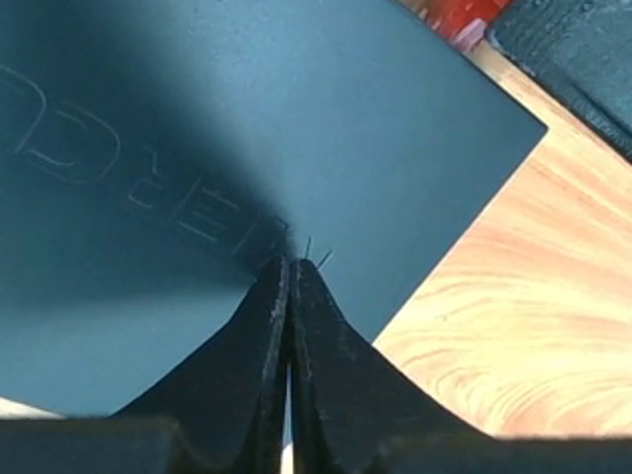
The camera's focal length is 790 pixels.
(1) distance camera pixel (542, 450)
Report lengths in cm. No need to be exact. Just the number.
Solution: 3
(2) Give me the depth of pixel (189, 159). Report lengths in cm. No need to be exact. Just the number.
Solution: 13
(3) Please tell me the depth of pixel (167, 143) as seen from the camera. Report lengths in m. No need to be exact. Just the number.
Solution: 0.12
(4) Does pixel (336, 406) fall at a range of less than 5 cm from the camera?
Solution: nope
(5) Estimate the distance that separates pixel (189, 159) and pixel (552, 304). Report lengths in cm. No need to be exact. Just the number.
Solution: 14
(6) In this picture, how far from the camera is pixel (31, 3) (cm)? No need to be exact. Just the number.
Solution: 10
